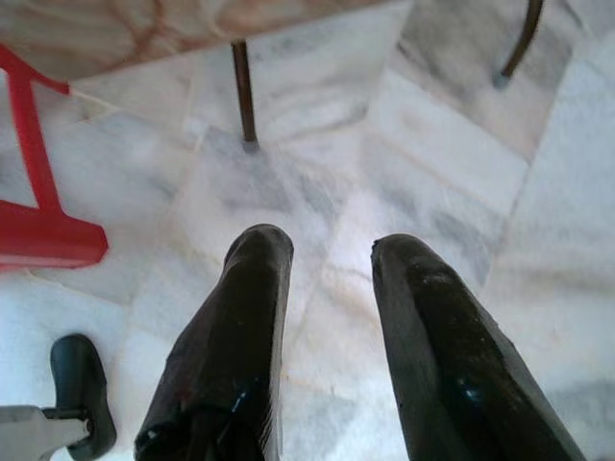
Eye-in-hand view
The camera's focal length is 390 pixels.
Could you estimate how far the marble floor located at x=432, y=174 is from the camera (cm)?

68 cm from the camera.

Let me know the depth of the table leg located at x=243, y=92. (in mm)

That's 599 mm.

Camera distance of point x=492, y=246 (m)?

Approximately 0.68 m.

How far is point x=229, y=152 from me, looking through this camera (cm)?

It's roughly 65 cm from the lens.

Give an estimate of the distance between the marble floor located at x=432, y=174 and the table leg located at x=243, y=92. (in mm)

It's about 350 mm.

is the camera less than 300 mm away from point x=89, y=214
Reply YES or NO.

NO

